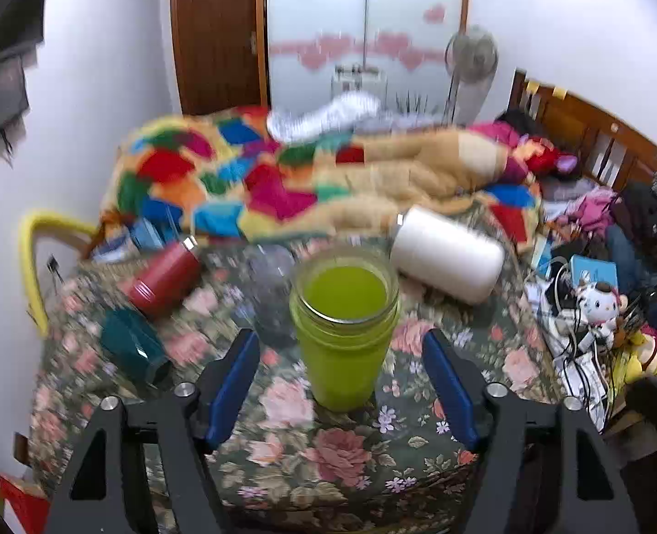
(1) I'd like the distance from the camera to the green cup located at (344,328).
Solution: About 0.126 metres.
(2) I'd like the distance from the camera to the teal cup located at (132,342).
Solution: About 0.241 metres.
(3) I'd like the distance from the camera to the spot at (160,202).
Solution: About 0.582 metres.
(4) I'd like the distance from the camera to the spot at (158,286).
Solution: About 0.307 metres.
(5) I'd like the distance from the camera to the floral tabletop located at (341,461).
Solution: About 0.220 metres.
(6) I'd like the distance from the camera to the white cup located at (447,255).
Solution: About 0.297 metres.
